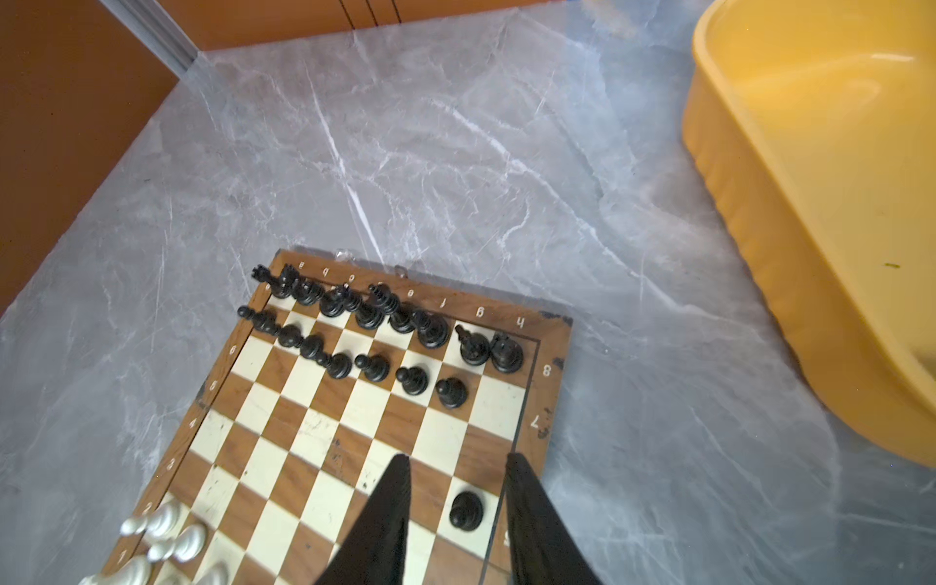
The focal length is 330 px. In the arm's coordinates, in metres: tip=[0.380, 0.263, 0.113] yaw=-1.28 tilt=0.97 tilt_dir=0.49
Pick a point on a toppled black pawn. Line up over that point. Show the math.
Toppled black pawn: pixel (466, 515)
Where the gripper would land: (500, 468)
Gap right in the picture ≈ -0.017 m
Gap up in the picture ≈ -0.019 m
Picture right, in the arm's axes = (cos(yaw), sin(yaw)) = (cos(-1.28), sin(-1.28)) = (0.287, -0.958)
Picture up, in the arm's axes = (-sin(yaw), cos(yaw)) = (0.958, 0.287)
Move = gap right * picture right + gap up * picture up = -0.017 * (0.287, -0.958) + (-0.019) * (0.958, 0.287) = (-0.023, 0.011) m
Goal = tip + move = (0.380, 0.263) + (-0.023, 0.011) = (0.357, 0.274) m
Length of the move = sqrt((-0.023)^2 + 0.011^2) = 0.025 m
Lined up before moving (within 0.02 m)? 0.025 >= 0.02, so no
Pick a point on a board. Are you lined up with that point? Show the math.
Board: pixel (284, 445)
Where the gripper would land: (500, 468)
Gap right in the picture ≈ -0.134 m
Gap up in the picture ≈ 0.013 m
Picture right, in the arm's axes = (cos(yaw), sin(yaw)) = (cos(-1.28), sin(-1.28)) = (0.287, -0.958)
Picture up, in the arm's axes = (-sin(yaw), cos(yaw)) = (0.958, 0.287)
Move = gap right * picture right + gap up * picture up = -0.134 * (0.287, -0.958) + 0.013 * (0.958, 0.287) = (-0.026, 0.132) m
Goal = tip + move = (0.380, 0.263) + (-0.026, 0.132) = (0.354, 0.395) m
Length of the move = sqrt((-0.026)^2 + 0.132^2) = 0.135 m
Lined up (within 0.02 m)? 0.135 >= 0.02, so no
